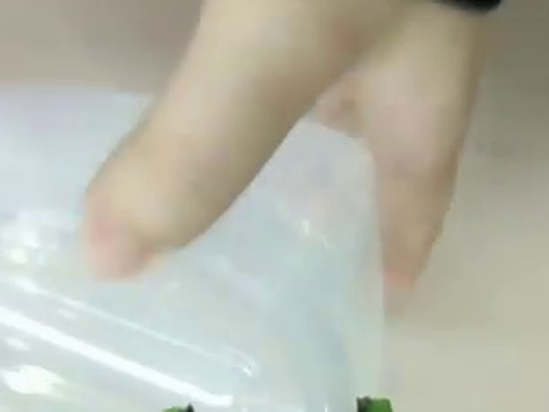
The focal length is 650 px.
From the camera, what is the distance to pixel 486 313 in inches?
13.98

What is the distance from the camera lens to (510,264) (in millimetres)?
334

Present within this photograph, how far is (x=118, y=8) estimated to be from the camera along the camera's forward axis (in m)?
0.342

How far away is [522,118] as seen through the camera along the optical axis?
29.1 centimetres

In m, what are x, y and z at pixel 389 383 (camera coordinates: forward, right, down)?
(0.412, 0.076, 0.115)

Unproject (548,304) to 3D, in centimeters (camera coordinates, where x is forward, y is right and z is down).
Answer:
(33.6, 15.1, 5.1)

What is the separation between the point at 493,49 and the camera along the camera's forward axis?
0.281m

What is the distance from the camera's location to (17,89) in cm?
40.2

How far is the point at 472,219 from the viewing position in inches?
12.96

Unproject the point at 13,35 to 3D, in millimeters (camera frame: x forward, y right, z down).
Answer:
(379, -161, -110)

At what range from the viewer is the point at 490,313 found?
1.161 ft

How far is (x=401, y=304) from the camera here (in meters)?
0.374
